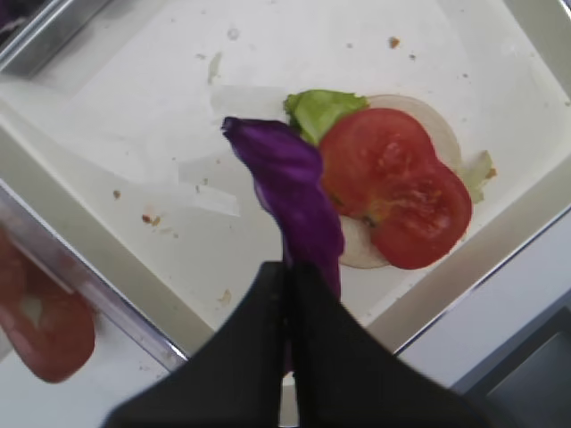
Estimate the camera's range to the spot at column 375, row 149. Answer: about 20.8 cm
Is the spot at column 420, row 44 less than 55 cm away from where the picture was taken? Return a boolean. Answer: true
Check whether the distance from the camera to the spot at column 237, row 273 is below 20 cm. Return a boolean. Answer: false
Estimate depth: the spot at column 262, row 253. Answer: about 24.4 cm
